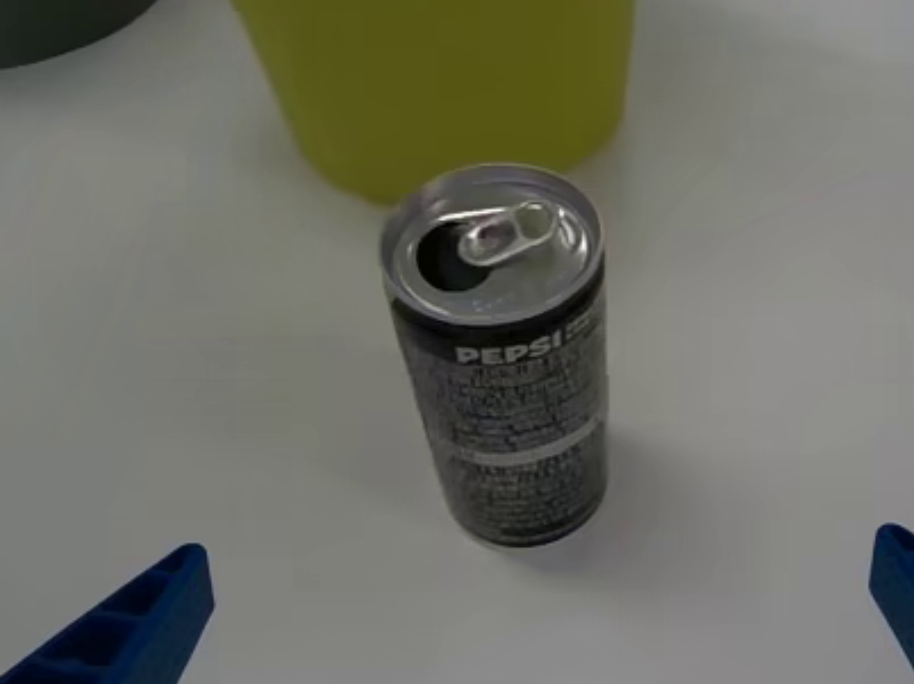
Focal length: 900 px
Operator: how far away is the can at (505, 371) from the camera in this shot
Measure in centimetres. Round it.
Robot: 20 cm.
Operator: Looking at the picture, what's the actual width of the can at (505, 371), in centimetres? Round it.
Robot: I'd say 5 cm.
